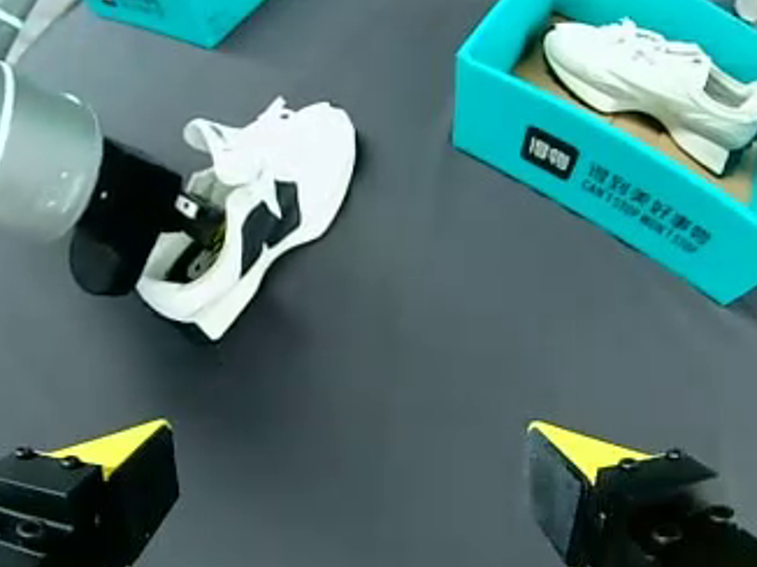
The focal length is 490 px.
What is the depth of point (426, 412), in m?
0.431
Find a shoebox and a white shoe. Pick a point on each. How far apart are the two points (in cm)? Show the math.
Shoebox: at (725, 233), depth ≈ 34.9 cm
White shoe: at (277, 180), depth ≈ 47.0 cm
Difference in the image plane ≈ 41.6 cm
Depth difference = 47.0 − 34.9 = 12.1 cm
Distance = √(difference in the image plane² + depth difference²) = √(41.6² + 12.1²) = 43.3 cm
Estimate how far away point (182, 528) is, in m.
0.414
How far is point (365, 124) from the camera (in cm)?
56.8
